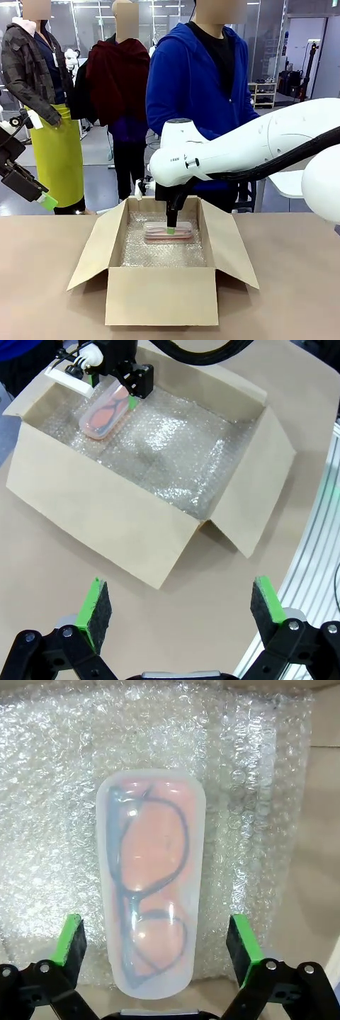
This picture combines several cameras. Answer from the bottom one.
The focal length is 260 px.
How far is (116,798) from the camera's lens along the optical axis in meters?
0.14

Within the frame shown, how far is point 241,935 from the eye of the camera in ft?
0.39

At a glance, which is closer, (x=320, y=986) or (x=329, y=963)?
(x=320, y=986)

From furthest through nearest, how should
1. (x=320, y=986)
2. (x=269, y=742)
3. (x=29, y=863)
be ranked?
1. (x=29, y=863)
2. (x=269, y=742)
3. (x=320, y=986)

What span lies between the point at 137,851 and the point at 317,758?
0.11 metres

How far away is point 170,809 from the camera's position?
14.1cm

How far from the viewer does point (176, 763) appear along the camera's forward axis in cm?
14.9

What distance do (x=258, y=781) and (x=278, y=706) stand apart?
1.92 inches

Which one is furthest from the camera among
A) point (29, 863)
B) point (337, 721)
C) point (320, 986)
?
point (29, 863)

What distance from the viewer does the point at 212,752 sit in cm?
14.6

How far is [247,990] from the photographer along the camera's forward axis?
8.2 cm

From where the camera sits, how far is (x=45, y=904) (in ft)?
0.56

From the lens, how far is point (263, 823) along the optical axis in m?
0.15

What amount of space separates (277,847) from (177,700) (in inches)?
4.30

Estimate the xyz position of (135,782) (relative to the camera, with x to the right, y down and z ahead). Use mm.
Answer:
(-18, -36, 134)

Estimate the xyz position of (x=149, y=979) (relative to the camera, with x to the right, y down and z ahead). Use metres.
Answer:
(-0.016, 0.096, 0.174)

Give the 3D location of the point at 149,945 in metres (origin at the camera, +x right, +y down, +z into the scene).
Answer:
(-0.014, 0.065, 0.167)

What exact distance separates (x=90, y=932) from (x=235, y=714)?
181 mm

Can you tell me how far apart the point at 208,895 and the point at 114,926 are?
0.07 meters

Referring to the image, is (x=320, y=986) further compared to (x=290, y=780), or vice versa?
(x=290, y=780)

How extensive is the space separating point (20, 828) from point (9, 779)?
33 millimetres

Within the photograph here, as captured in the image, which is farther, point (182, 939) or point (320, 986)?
point (182, 939)

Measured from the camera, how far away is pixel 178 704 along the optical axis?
137 millimetres
